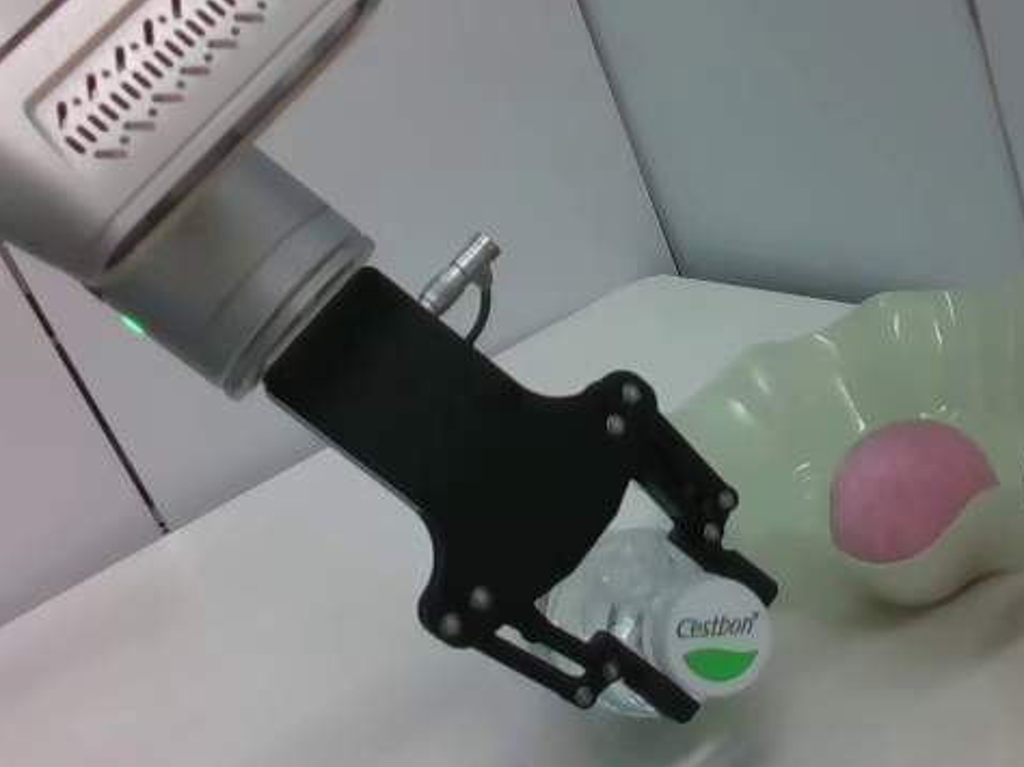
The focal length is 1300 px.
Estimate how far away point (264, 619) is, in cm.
67.0
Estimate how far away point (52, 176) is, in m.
0.277
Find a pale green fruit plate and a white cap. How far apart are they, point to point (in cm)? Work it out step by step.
Pale green fruit plate: pixel (1014, 368), depth ≈ 59.0 cm
White cap: pixel (711, 638), depth ≈ 39.3 cm
Difference in the image plane ≈ 15.8 cm
Depth difference = 59.0 - 39.3 = 19.7 cm
Total distance = sqrt(difference in the image plane^2 + depth difference^2) = sqrt(15.8^2 + 19.7^2) = 25.3 cm
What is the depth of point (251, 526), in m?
0.792
